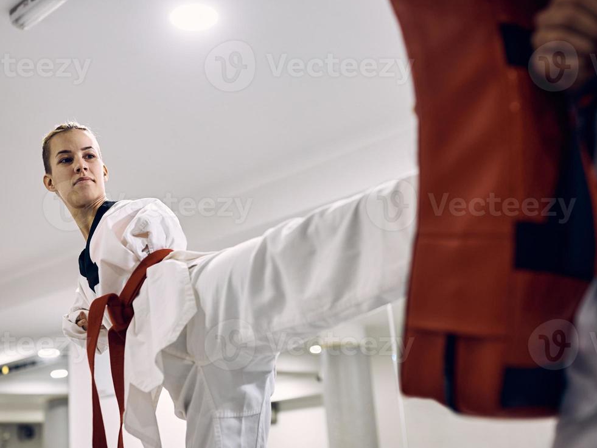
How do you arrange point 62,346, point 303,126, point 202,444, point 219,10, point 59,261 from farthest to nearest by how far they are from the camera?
1. point 62,346
2. point 59,261
3. point 303,126
4. point 219,10
5. point 202,444

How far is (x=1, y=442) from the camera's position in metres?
7.33

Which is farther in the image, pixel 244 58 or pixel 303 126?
pixel 303 126

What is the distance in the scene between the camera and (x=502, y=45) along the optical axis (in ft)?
2.09

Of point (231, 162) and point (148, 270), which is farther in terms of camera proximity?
point (231, 162)

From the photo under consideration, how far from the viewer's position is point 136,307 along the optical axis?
1.34 metres

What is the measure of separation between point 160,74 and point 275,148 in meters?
1.09

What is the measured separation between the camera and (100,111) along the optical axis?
3.35m

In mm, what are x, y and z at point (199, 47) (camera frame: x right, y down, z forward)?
(-419, -746, 2918)

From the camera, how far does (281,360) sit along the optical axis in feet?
15.1

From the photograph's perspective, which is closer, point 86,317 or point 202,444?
point 202,444

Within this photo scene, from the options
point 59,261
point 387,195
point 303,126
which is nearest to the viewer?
point 387,195

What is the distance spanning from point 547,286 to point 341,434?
4050 millimetres

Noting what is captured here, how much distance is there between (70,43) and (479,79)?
2.46 m

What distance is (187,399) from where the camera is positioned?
1.39 metres

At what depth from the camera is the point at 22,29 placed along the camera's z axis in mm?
2599

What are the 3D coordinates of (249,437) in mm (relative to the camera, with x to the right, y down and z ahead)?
(-94, 414, 1342)

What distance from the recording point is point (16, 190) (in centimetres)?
409

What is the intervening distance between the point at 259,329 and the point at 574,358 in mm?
575

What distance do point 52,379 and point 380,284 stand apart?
22.2 feet

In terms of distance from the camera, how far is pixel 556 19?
630 millimetres

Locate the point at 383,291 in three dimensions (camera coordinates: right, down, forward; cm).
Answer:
(11, 9, 91)

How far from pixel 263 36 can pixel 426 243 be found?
2.40m
